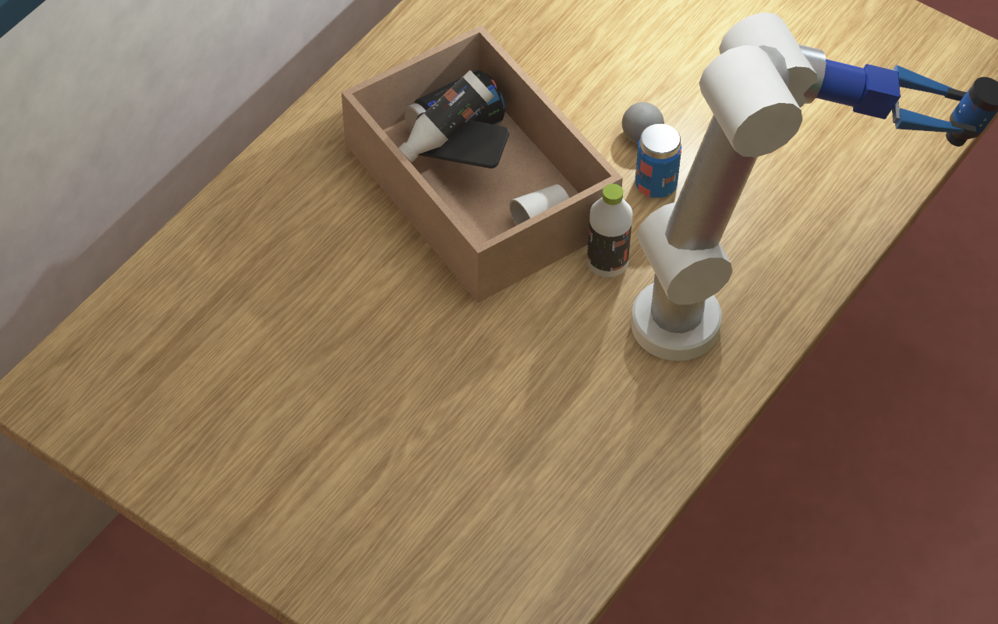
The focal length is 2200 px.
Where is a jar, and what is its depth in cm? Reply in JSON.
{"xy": [658, 161], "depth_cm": 335.1}
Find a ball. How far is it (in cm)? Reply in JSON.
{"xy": [640, 119], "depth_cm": 344.0}
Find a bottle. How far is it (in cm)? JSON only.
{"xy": [975, 109], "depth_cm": 308.7}
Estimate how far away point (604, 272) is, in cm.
332.1
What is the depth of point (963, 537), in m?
4.037
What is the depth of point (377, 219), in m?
3.393
